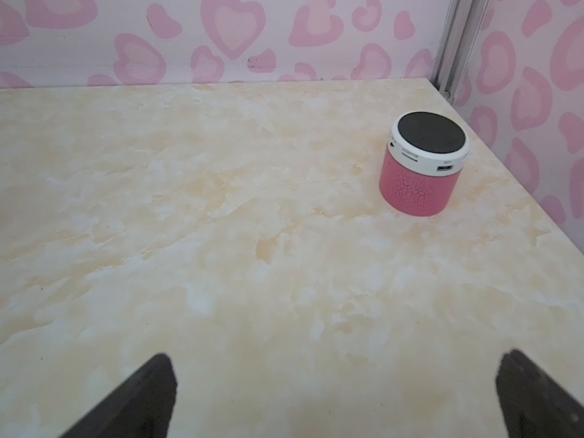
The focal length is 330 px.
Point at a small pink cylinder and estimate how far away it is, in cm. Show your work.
Location: (417, 195)
Edges: (380, 176), (450, 197)
Apparent span = √((450 − 380)² + (197 − 176)²) = 73 px
Actual span ≈ 5.7 cm
Depth = focal length × actual span ÷ apparent span = 330 × 5.7 ÷ 73 = 25.8 cm
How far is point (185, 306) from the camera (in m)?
0.200
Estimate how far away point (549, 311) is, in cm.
22.0
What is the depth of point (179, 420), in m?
0.159
